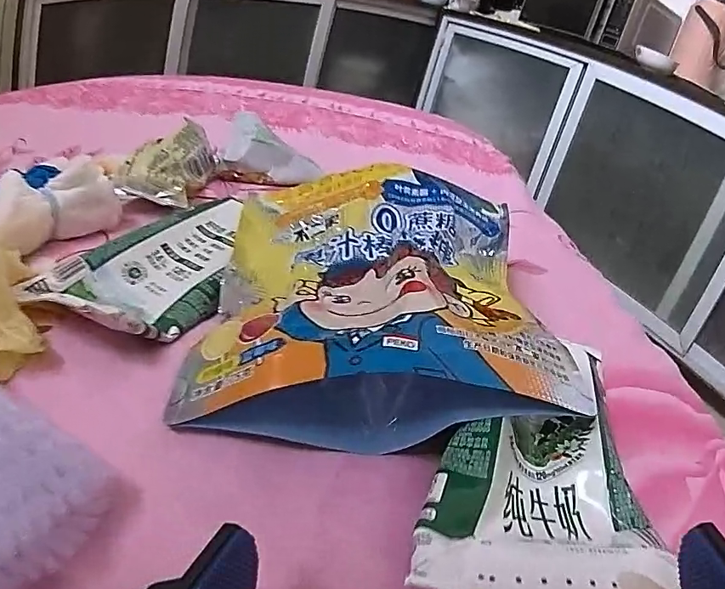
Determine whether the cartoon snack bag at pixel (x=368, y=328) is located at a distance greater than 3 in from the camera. Yes.
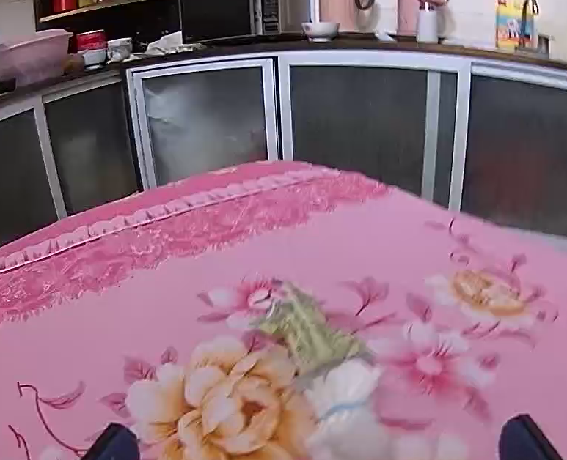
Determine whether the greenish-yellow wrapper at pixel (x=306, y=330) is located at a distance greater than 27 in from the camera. No.
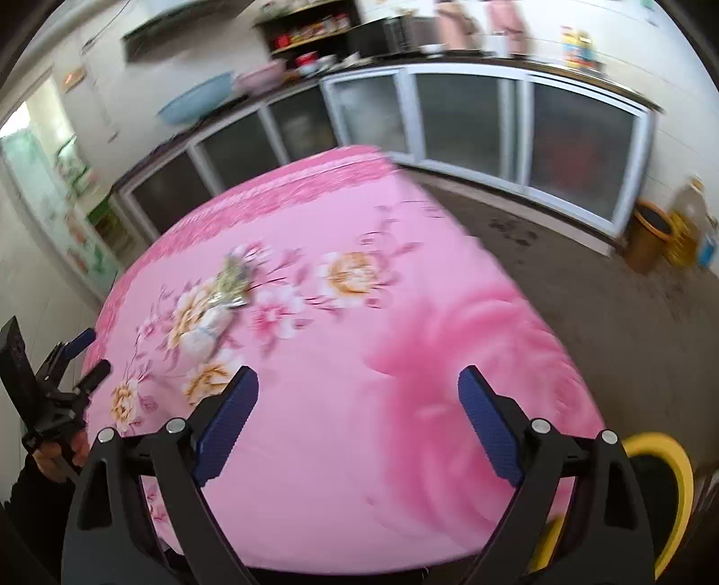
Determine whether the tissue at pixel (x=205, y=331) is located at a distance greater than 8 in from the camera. Yes.
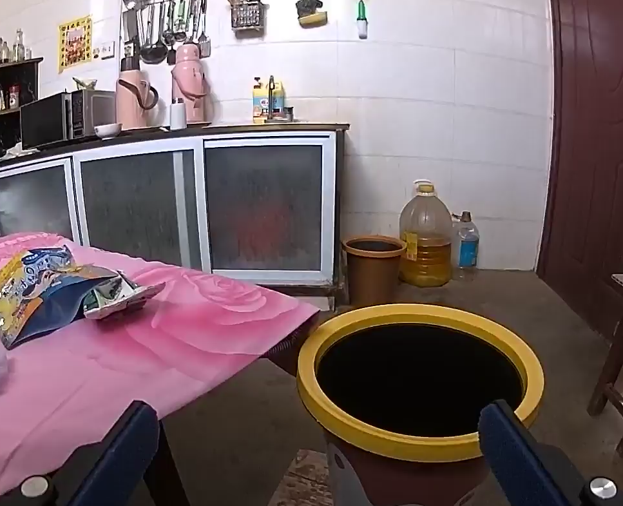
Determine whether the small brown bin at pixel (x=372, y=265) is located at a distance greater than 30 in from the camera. Yes.
